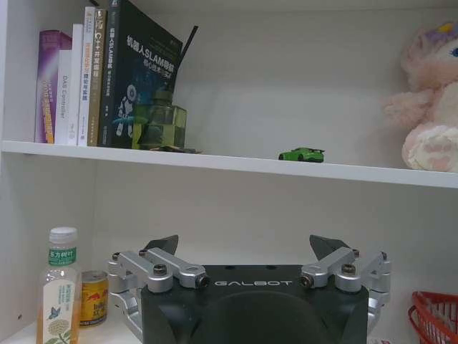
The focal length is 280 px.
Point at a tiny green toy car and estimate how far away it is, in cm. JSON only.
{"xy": [300, 153], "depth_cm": 42.1}
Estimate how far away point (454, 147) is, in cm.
35.5
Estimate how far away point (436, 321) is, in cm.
43.5
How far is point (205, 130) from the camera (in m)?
0.63
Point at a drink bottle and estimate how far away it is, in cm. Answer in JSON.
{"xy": [59, 287], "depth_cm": 45.1}
